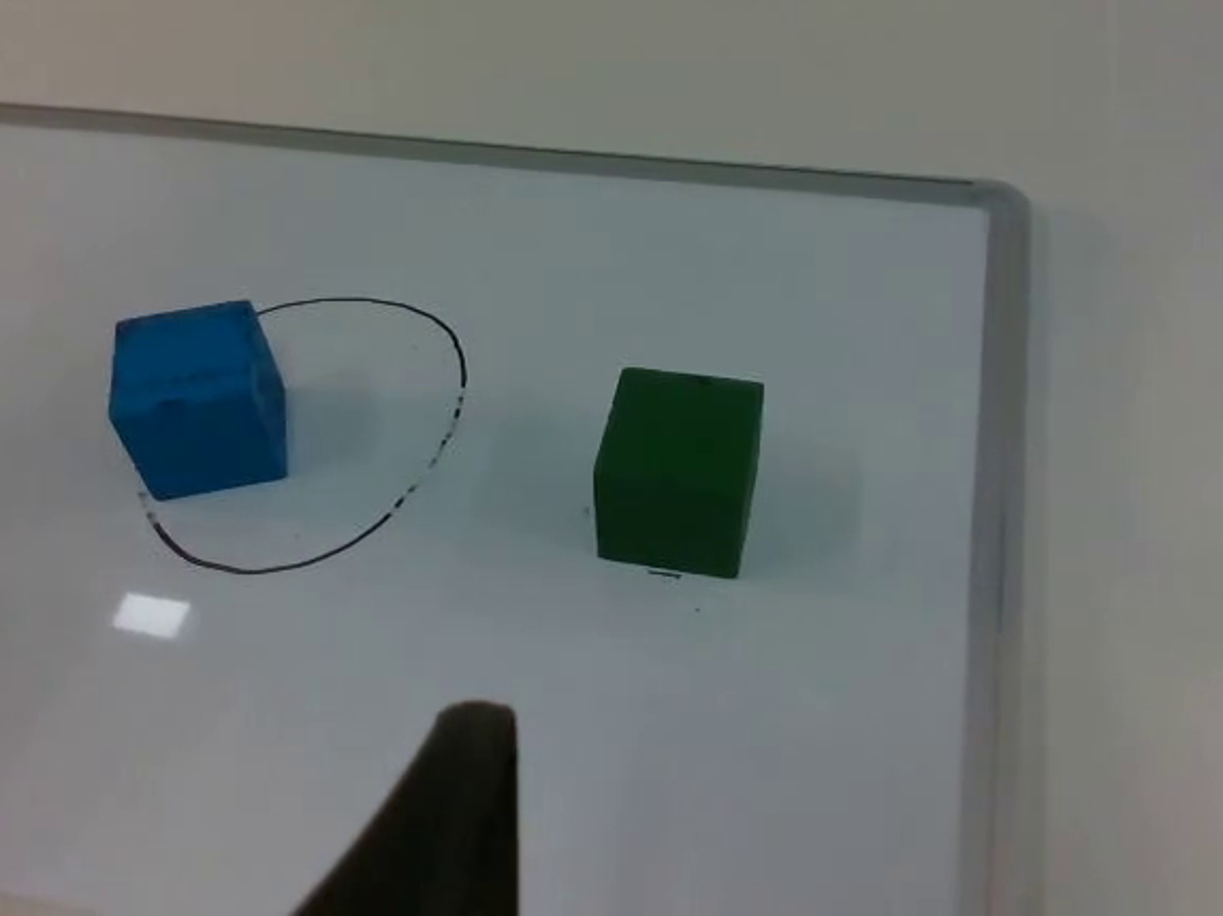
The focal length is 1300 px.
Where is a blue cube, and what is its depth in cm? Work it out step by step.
Pixel: (199, 398)
Endpoints: (179, 309), (212, 490)
Span in pixels = √((212 − 179)² + (490 − 309)²) = 184 px
Actual span ≈ 6.7 cm
Depth = focal length × actual span ÷ span in pixels = 1300 × 6.7 ÷ 184 = 47.3 cm
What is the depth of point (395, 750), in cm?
41.0
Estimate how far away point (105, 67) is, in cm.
68.6
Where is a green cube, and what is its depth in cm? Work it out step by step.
Pixel: (684, 434)
Endpoints: (661, 567), (689, 374)
Span in pixels = √((689 − 661)² + (567 − 374)²) = 195 px
Actual span ≈ 6.6 cm
Depth = focal length × actual span ÷ span in pixels = 1300 × 6.6 ÷ 195 = 44.0 cm
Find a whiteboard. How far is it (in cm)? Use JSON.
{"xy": [141, 733], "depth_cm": 42.0}
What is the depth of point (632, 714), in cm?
41.1
